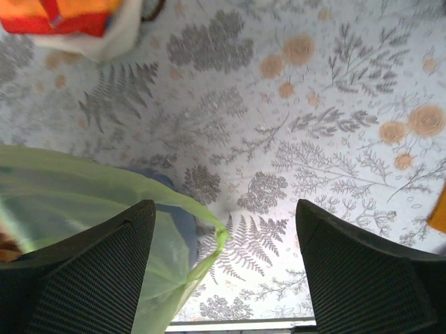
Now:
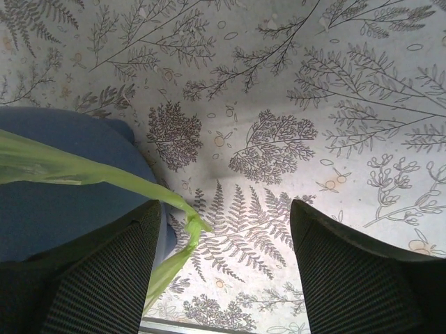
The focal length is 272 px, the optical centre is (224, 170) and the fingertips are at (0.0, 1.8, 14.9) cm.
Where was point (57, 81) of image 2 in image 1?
[118, 148]
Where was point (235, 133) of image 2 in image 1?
[241, 184]
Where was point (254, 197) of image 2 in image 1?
[252, 222]
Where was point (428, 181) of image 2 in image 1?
[344, 208]
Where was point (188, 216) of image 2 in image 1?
[216, 232]
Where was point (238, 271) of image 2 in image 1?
[241, 273]
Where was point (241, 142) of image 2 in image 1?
[244, 189]
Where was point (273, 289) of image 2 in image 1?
[264, 283]
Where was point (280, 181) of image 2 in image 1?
[268, 212]
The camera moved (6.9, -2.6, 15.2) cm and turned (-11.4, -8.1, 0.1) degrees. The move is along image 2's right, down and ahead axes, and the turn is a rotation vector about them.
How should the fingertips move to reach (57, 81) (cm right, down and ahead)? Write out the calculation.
In image 1: (118, 148)
Lens distortion: small
Corrected for the turn = (118, 148) rotated by (11.4, 8.1, -0.1) degrees = (157, 94)
Shift in x = 157 − 57 = 100 px
Pixels from centre = 157 − 224 = -67 px
Depth = (focal length × move right − pixels from centre × move ahead) / shift = (272 × 6.9 − (-67) × 15.2) / 100 = (1876.8 − (-1018.4)) / 100 = 2895.2 / 100 = 29.0 cm
Right of the camera ≈ -18.1 cm
Down from the camera ≈ -9.8 cm
Offset = (right, down, depth) − fingertips = (-18.1, -9.8, 29.0) − (0.0, 1.8, 14.9) = (-18.1, -11.6, 14.1) cm
If I closed now, would that point be between the fingertips? no
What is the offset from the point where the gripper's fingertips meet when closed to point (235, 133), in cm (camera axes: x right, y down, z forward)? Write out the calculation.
In image 1: (241, 184)
Lens distortion: small
Corrected for the turn = (241, 184) rotated by (11.4, 8.1, -0.1) degrees = (281, 129)
Shift in x = 281 − 235 = 46 px
Pixels from centre = 281 − 224 = 57 px
Depth = (focal length × move right − pixels from centre × move ahead) / shift = (272 × 6.9 − 57 × 15.2) / 46 = (1876.8 − 866.4) / 46 = 1010.4 / 46 = 22.0 cm
Right of the camera = (x − centre x) × depth / focal length = (235 − 224) × 22.0 / 272 = 0.9 cm
Down from the camera = (y − centre y) × depth / focal length = (133 − 170) × 22.0 / 272 = -3.0 cm
Offset = (right, down, depth) − fingertips = (0.9, -3.0, 22.0) − (0.0, 1.8, 14.9) = (0.9, -4.8, 7.1) cm
If I closed now, would that point be between the fingertips? no
